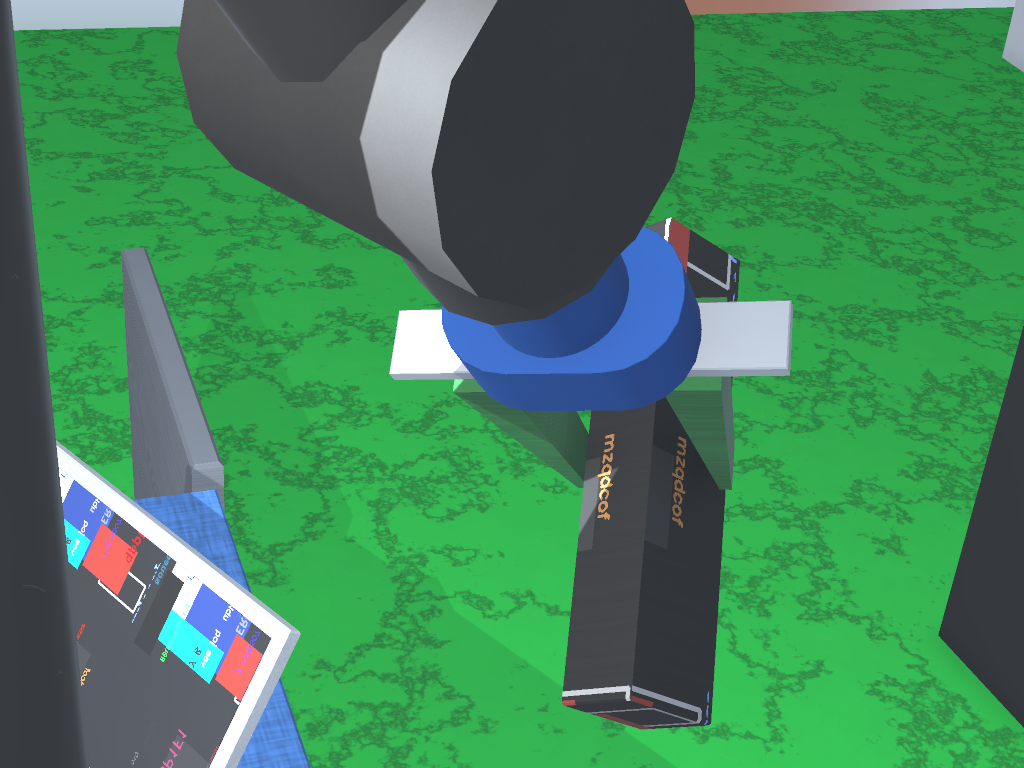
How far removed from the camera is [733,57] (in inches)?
184.15

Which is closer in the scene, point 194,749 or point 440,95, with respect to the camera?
point 440,95

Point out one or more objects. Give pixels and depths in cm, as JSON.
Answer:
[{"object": "box", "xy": [649, 550], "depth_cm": 54.5}]

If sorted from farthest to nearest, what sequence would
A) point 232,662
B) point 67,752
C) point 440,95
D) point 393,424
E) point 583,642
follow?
point 393,424 → point 232,662 → point 583,642 → point 67,752 → point 440,95

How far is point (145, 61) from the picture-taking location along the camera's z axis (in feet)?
13.754

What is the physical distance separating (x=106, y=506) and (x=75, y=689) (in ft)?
1.489

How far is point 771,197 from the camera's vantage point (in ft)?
12.012

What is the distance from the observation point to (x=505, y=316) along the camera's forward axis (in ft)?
1.308

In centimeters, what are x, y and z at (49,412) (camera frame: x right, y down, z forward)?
(-10.7, 0.7, 34.6)

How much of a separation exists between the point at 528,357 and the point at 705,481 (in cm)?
15.1

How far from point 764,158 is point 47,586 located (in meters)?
3.683

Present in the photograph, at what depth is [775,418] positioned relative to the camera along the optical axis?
106.70 inches

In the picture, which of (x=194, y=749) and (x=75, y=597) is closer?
(x=194, y=749)

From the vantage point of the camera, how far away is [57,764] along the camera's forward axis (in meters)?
0.376

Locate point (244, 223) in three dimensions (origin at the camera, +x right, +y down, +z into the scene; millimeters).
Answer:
(-586, -351, 3278)

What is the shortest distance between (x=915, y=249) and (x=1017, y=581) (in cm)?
157.8

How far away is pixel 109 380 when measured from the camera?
2.642 metres

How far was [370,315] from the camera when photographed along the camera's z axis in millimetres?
2940
